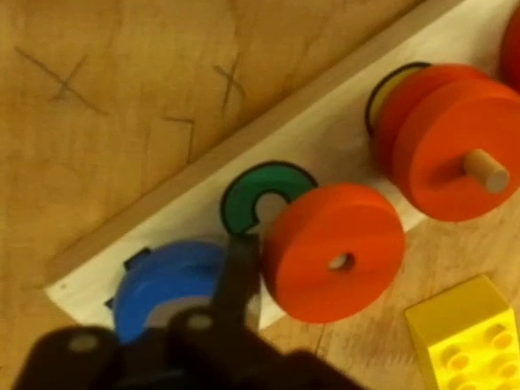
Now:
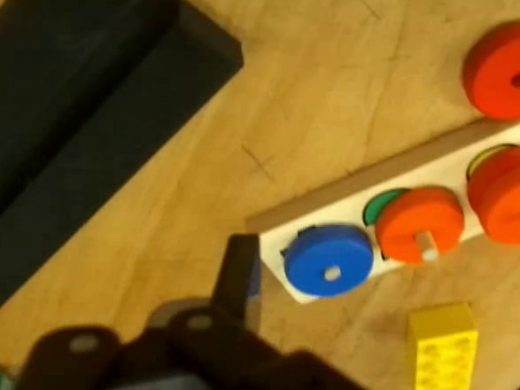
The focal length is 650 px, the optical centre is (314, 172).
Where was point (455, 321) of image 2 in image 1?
[476, 305]
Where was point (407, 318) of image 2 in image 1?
[404, 319]
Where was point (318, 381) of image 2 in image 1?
on the gripper
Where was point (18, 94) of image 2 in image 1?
out of view
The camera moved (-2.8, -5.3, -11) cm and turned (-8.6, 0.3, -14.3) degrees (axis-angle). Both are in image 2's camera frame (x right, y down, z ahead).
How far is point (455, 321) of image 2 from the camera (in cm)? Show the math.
Match in image 1: (476, 305)
Lens distortion: small
Without the rotation = (476, 305) rotated by (8.6, -0.3, 14.3) degrees = (444, 241)
Parallax in y = 241 - 321 = -80 px
Pixels from centre = 241 - 172 = 69 px
Depth = (focal length * move down - pixels from centre * move ahead) / parallax = (650 * (-5.3) - 69 * (-11)) / (-80) = (-3445 - (-759)) / (-80) = -2686 / (-80) = 33.6 cm
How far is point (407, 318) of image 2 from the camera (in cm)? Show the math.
Match in image 1: (404, 319)
Lens distortion: small
Without the rotation = (404, 319) rotated by (8.6, -0.3, 14.3) degrees = (372, 237)
Parallax in y = 237 - 318 = -81 px
Pixels from centre = 237 - 172 = 65 px
Depth = (focal length * move down - pixels from centre * move ahead) / parallax = (650 * (-5.3) - 65 * (-11)) / (-81) = (-3445 - (-715)) / (-81) = -2730 / (-81) = 33.7 cm
